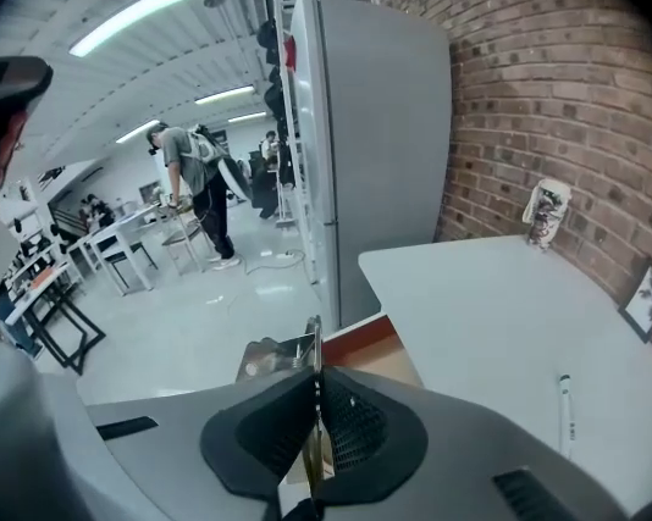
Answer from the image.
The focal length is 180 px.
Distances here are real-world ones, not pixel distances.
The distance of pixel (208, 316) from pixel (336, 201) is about 126.2 cm.
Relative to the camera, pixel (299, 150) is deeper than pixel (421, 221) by 22.3 cm.
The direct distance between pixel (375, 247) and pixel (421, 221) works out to 23.7 cm.
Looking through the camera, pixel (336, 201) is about 64.0 cm away.
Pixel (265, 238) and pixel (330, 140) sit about 190.6 cm from each other.
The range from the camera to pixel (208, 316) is 121.4 cm.
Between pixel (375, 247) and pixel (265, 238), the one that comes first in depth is pixel (375, 247).
